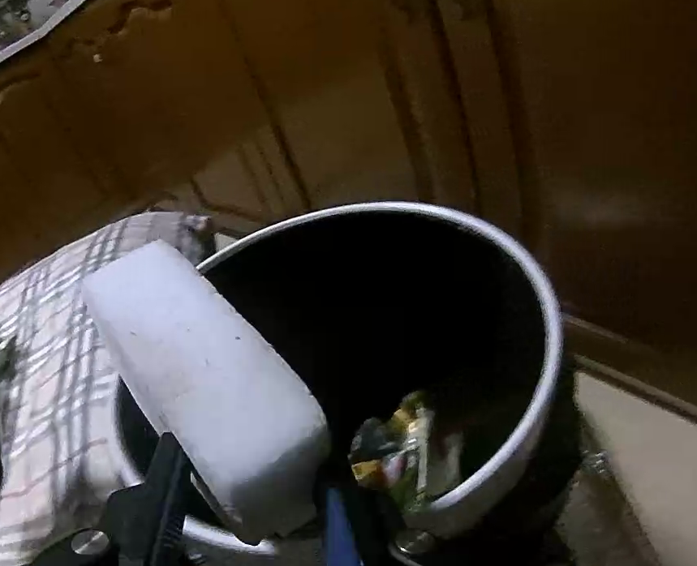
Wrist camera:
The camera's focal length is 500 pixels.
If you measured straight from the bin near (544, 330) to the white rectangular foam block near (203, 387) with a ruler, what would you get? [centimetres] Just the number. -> 15.1
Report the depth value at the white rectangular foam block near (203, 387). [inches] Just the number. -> 4.1
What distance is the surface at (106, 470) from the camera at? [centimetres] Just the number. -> 20.3
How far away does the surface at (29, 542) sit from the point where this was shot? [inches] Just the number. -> 7.2
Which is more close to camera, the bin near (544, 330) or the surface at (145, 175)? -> bin near (544, 330)
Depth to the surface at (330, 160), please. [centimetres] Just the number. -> 84.8
